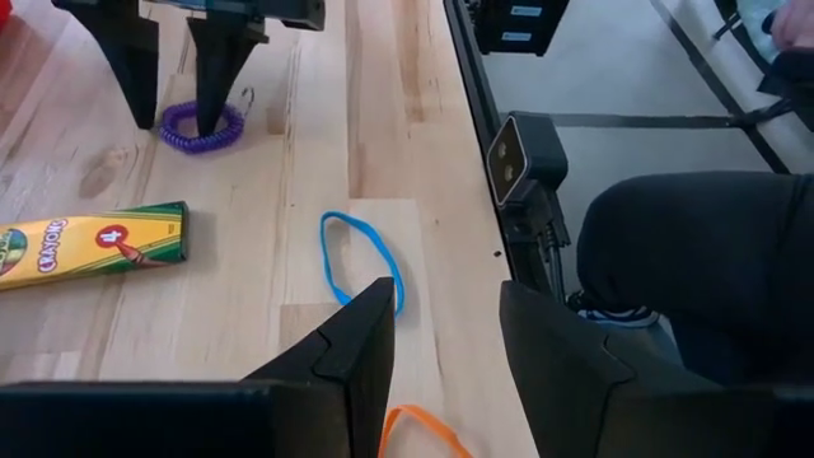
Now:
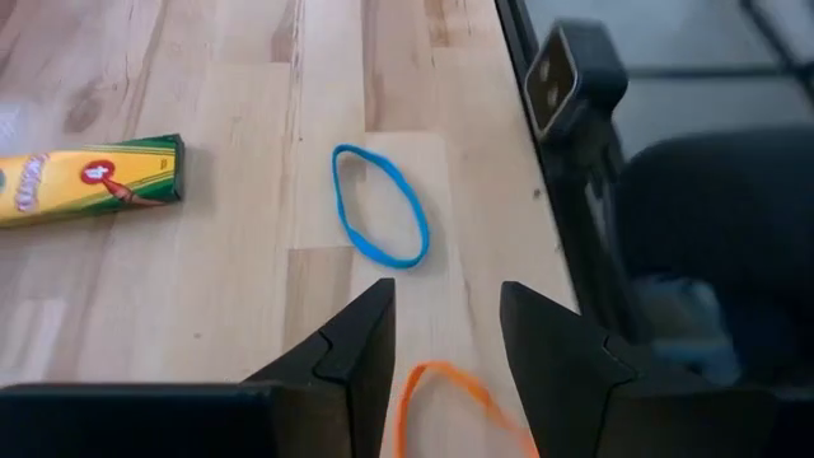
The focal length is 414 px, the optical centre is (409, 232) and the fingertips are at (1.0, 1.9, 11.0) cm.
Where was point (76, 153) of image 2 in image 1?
[93, 218]
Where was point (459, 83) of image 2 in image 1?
[432, 155]
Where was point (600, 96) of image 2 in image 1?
[547, 176]
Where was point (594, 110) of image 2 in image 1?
[542, 188]
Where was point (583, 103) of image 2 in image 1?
[532, 182]
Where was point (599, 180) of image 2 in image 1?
[547, 246]
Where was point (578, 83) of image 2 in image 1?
[527, 166]
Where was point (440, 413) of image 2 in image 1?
[415, 449]
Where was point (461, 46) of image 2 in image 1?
[433, 121]
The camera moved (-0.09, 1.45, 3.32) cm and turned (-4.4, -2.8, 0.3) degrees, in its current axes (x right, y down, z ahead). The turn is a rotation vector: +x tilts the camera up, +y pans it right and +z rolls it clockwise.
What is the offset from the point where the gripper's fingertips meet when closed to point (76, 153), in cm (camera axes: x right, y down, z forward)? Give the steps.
Same point in image 1: (93, 218)
Lens distortion: small
Corrected for the turn = (93, 218) rotated by (4.4, 2.8, -0.3) degrees = (122, 189)
Disparity in x = 122 - 76 = 46 px
Pixels from centre = 122 - 409 = -287 px
Depth = (focal length · move right - pixels from centre · move ahead) / disparity = (414 · (-0.09) - (-287) · 3.32) / 46 = (-37.26 - (-952.84)) / 46 = 915.58 / 46 = 19.9 cm
Right of the camera ≈ -16.3 cm
Down from the camera ≈ -3.9 cm
Offset = (right, down, depth) - fingertips = (-16.3, -3.9, 19.9) - (1.0, 1.9, 11.0) = (-17.3, -5.8, 8.9) cm
Between the fingers? no
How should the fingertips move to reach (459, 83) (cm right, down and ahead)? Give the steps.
Same point in image 1: (432, 155)
Lens distortion: small
Corrected for the turn = (432, 155) rotated by (4.4, 2.8, -0.3) degrees = (452, 121)
Disparity in y = 121 - 83 = 38 px
Pixels from centre = 121 - 232 = -111 px
Depth = (focal length · move down - pixels from centre · move ahead) / disparity = (414 · 1.45 - (-111) · 3.32) / 38 = (600.3 - (-368.52)) / 38 = 968.82 / 38 = 25.5 cm
Right of the camera = (x - centre x) · depth / focal length = (459 - 409) · 25.5 / 414 = 3.1 cm
Down from the camera = (y - centre y) · depth / focal length = (83 - 232) · 25.5 / 414 = -9.2 cm
Offset = (right, down, depth) - fingertips = (3.1, -9.2, 25.5) - (1.0, 1.9, 11.0) = (2.1, -11.1, 14.5) cm
Between the fingers? no
